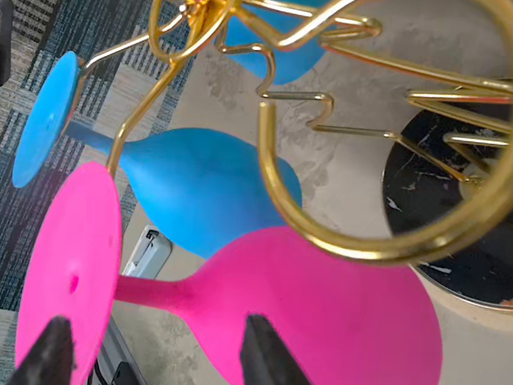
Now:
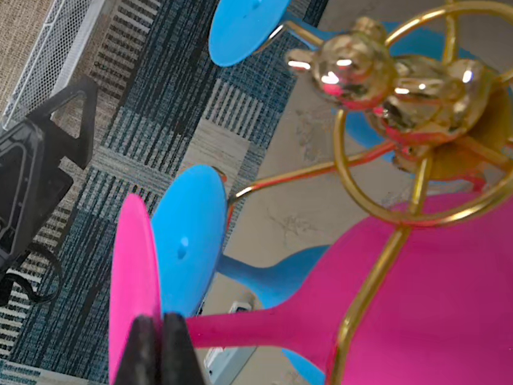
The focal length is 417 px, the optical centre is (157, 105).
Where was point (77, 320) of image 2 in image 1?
[3, 256]
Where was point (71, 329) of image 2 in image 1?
out of view
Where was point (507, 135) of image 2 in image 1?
out of view
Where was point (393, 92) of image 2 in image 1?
out of view
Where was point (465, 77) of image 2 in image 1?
out of view
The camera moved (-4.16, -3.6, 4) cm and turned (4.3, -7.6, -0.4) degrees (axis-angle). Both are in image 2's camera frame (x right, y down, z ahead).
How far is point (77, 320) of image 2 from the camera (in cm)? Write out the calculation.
Same point in image 1: (3, 256)
Lens distortion: small, but non-square pixels can throw off triangulation
Estimated depth ≈ 69.9 cm
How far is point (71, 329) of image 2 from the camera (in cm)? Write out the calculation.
Same point in image 1: out of view, so can't triangulate
Estimated depth ≈ 69.7 cm
